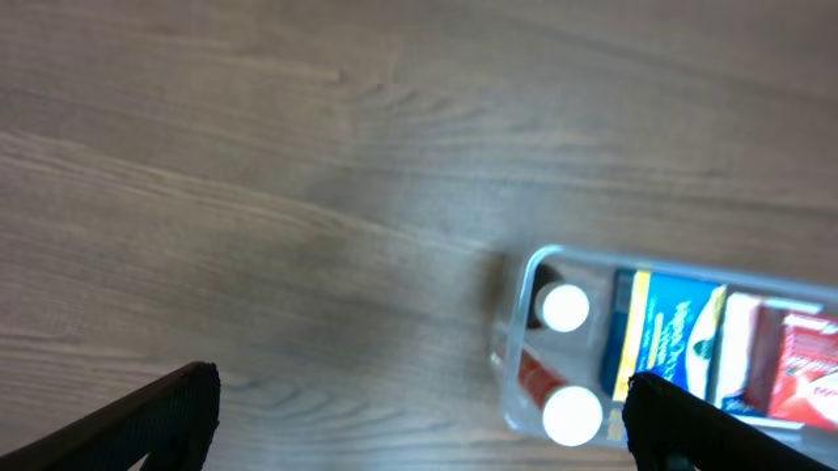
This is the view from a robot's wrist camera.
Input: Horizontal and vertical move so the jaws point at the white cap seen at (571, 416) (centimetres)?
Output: 8.8 cm to the right, then 12.9 cm down.
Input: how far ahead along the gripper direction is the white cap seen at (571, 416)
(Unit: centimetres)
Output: 10.3 cm.
